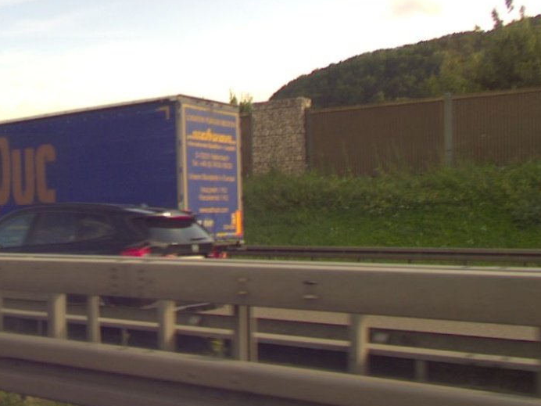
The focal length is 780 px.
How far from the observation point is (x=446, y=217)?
25620 millimetres

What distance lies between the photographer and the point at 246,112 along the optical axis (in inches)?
631

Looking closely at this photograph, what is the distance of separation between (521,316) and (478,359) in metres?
1.37

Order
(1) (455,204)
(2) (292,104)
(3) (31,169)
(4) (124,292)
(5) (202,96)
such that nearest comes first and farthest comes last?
(4) (124,292) < (5) (202,96) < (2) (292,104) < (3) (31,169) < (1) (455,204)

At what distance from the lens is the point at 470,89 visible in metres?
31.4

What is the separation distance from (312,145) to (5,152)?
768 cm

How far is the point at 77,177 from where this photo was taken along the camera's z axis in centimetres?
1811

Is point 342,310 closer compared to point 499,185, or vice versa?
point 342,310

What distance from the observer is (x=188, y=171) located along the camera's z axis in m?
16.7

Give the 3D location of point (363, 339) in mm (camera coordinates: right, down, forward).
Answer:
(550, 828, 5135)

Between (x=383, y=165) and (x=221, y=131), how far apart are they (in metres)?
14.3

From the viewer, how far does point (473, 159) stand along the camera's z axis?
2861cm

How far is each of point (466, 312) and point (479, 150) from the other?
26052mm

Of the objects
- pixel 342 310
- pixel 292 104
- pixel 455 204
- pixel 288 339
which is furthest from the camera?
pixel 455 204

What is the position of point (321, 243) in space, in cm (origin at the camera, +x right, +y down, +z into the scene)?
(42, 36, 739)

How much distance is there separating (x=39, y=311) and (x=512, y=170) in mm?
22701

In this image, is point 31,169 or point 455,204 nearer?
point 31,169

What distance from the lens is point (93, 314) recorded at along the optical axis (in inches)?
239

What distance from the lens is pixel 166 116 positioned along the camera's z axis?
55.5ft

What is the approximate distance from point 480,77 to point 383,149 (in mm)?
4340

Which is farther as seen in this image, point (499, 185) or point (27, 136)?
point (499, 185)

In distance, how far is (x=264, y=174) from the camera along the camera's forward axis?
16.1 m

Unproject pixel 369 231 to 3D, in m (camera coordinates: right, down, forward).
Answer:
(2.96, 0.87, 26.28)
